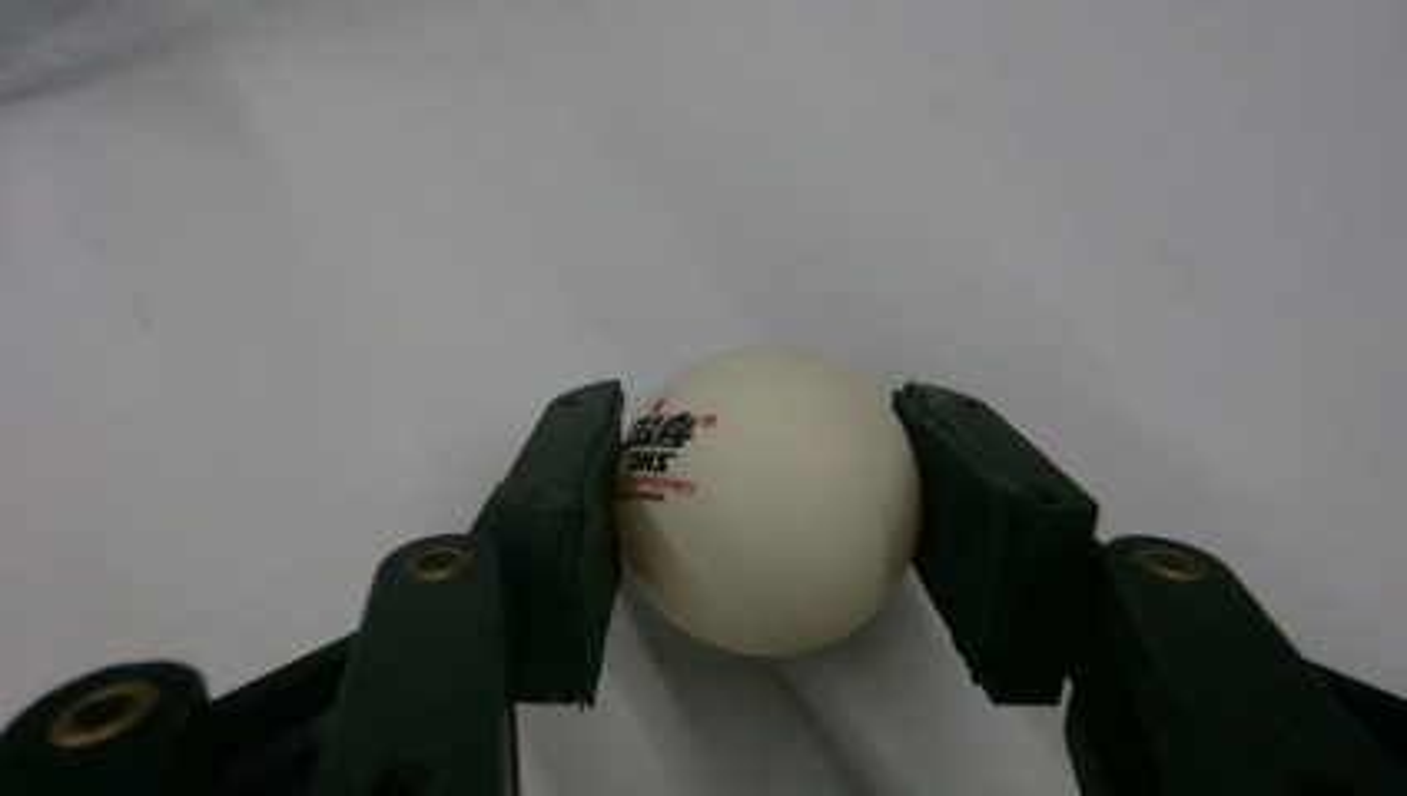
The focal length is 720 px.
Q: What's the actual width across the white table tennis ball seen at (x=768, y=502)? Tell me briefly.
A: Just about 1.3 inches.
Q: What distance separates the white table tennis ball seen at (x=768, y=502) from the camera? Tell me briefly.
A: Roughly 2.6 inches.
